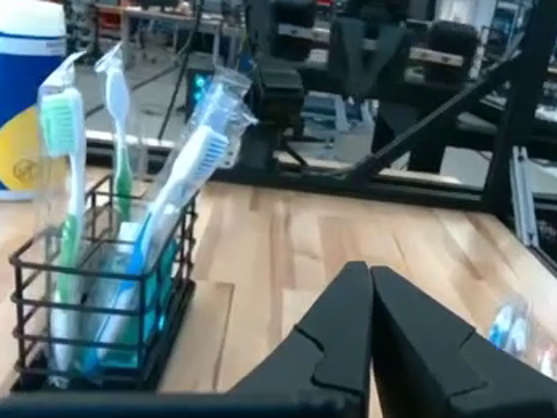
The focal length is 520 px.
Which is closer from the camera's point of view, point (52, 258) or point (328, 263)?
point (52, 258)

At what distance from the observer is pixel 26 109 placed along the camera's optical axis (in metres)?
0.66

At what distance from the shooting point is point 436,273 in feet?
2.15

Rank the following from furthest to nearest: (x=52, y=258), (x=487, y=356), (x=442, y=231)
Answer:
(x=442, y=231) > (x=52, y=258) > (x=487, y=356)

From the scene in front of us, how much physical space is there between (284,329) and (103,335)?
0.617ft

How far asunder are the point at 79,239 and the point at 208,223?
0.39 m

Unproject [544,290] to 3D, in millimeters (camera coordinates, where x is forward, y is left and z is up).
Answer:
(641, -343, -105)

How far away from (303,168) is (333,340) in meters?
0.84

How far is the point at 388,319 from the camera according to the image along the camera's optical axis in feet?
0.28

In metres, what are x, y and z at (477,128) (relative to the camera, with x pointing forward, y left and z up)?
(1.055, -0.420, 0.169)

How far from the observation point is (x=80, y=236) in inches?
13.30

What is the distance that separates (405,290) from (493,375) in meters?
0.03

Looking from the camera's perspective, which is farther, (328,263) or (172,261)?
(328,263)

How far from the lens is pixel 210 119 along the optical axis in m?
0.32

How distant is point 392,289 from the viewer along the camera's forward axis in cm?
9.2

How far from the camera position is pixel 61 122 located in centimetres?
28.1

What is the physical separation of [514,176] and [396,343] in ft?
2.76

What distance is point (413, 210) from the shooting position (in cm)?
86.5

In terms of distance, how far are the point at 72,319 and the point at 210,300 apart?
191 mm

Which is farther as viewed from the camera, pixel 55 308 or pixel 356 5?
pixel 356 5

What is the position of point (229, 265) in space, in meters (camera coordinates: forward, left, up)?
(0.615, 0.055, -0.065)

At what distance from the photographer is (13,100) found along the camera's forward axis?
2.131 ft

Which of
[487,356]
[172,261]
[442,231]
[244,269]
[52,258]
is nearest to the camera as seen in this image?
[487,356]
